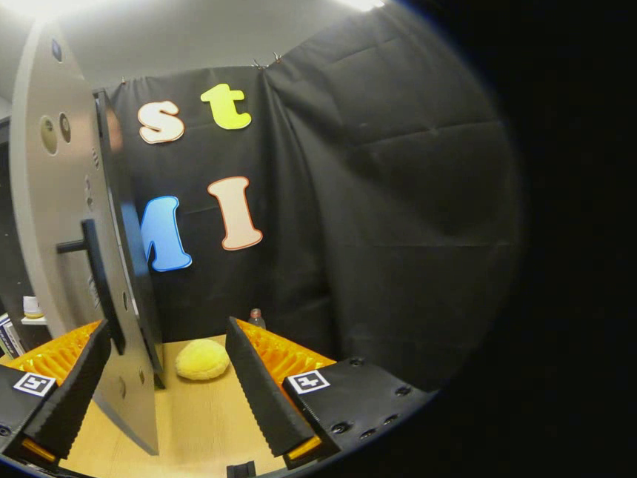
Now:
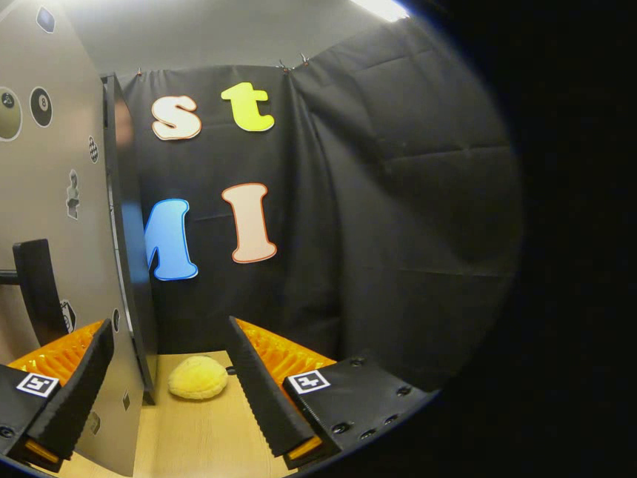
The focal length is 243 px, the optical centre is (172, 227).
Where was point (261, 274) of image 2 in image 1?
[250, 259]
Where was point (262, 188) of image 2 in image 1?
[244, 180]
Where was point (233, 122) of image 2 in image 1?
[213, 122]
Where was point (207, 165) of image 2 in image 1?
[193, 163]
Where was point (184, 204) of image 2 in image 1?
[174, 201]
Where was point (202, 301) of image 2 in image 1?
[198, 288]
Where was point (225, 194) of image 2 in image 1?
[211, 188]
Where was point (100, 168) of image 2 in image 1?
[101, 174]
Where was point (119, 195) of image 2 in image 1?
[117, 196]
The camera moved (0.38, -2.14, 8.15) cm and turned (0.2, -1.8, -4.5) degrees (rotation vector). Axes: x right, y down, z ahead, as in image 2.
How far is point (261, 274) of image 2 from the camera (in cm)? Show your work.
Same point in image 1: (250, 259)
Lens distortion: too large to triangulate
Depth ≈ 80.5 cm
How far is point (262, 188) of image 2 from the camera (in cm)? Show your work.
Same point in image 1: (244, 180)
Lens distortion: too large to triangulate
Depth ≈ 81.3 cm
